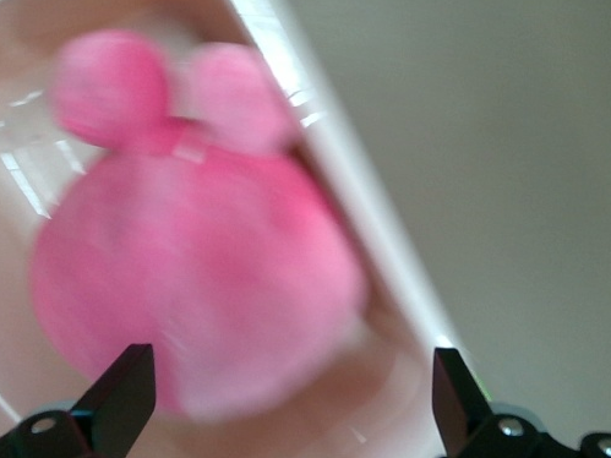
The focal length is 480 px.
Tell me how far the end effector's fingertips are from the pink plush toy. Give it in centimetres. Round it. 7
